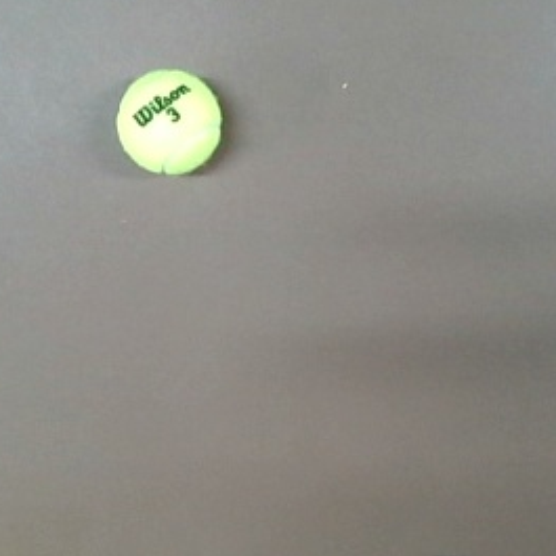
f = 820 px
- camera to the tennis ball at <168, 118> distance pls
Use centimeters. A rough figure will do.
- 51 centimeters.
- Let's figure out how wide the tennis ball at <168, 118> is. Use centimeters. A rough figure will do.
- 7 centimeters.
